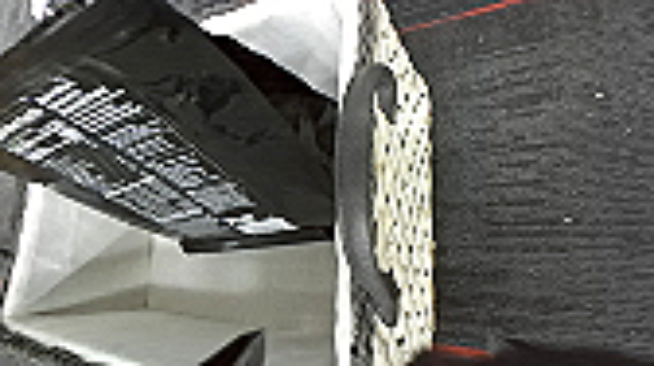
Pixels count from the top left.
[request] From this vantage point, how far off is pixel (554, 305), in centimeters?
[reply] Maybe 26.9 cm.
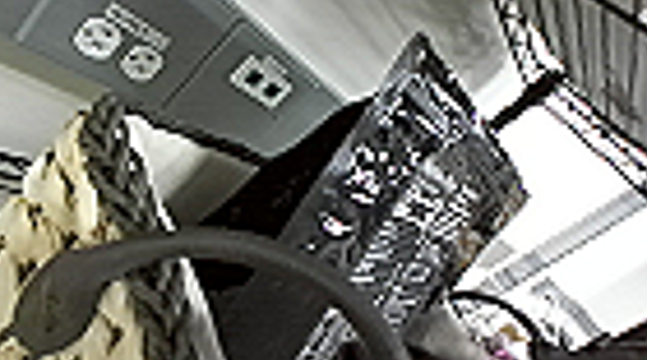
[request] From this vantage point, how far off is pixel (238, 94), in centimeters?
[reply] Maybe 43.7 cm.
